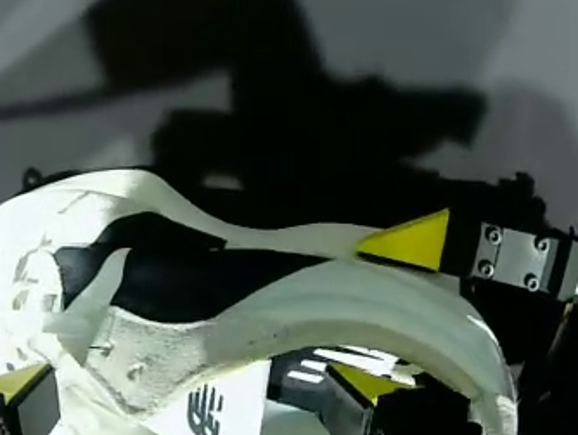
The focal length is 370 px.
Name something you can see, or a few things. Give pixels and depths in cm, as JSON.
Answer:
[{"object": "tongue", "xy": [184, 411], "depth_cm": 9.3}]

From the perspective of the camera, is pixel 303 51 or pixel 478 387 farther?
pixel 303 51

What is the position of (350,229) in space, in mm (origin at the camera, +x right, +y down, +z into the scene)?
(28, 5, 164)

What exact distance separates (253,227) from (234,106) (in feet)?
0.193

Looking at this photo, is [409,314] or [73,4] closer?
[409,314]

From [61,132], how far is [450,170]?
0.208 metres

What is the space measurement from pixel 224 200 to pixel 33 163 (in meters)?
0.125

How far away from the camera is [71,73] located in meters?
0.168

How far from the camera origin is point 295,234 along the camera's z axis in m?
0.165

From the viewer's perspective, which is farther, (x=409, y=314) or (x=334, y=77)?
(x=334, y=77)

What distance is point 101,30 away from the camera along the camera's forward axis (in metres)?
0.161

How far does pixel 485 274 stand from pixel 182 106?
0.498 ft

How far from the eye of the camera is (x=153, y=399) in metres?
0.078

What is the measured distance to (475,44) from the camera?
14.7 centimetres

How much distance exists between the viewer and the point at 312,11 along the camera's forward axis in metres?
0.152

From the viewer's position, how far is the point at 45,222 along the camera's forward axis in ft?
0.446

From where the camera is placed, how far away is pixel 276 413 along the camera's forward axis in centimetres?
14.9

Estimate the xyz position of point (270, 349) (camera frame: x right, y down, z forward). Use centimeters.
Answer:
(-0.4, 3.1, 8.5)
